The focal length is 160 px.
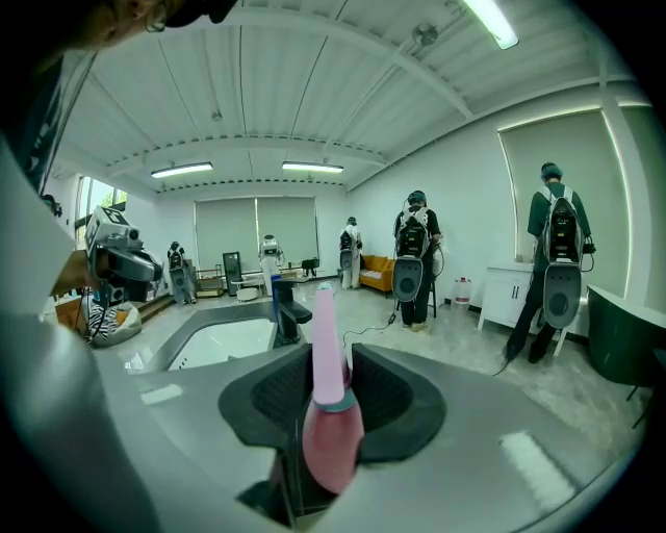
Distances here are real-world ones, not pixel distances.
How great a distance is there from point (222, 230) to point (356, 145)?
4.056m

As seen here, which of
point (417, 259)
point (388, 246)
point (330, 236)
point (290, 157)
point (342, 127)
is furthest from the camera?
point (330, 236)

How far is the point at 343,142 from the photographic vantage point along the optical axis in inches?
98.45

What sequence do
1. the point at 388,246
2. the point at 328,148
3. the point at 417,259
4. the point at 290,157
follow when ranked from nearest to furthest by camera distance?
the point at 417,259 < the point at 328,148 < the point at 290,157 < the point at 388,246

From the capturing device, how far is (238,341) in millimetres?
521

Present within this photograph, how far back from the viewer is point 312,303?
2.935 meters

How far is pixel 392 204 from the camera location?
10.887 feet

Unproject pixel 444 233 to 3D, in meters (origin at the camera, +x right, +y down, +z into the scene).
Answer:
(1.909, -0.537, 2.312)

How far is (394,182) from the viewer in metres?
3.150

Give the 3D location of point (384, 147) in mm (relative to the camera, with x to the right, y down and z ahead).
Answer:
(1057, -2395, 2664)

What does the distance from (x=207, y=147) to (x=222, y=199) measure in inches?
89.32

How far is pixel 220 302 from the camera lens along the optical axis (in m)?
3.040

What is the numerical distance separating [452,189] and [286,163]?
289.3 centimetres

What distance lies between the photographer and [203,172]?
2.683 metres

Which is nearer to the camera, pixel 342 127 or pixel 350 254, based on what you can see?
pixel 342 127

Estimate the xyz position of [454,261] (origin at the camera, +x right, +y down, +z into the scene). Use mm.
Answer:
(1994, -58, 2199)

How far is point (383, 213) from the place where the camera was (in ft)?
11.960

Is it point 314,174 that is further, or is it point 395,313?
point 314,174

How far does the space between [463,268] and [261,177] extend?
4873mm

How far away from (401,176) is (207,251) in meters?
5.310

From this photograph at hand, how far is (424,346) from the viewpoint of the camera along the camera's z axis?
1443 mm

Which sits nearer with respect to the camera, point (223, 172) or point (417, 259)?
point (417, 259)

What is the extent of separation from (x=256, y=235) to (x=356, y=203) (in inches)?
124.27
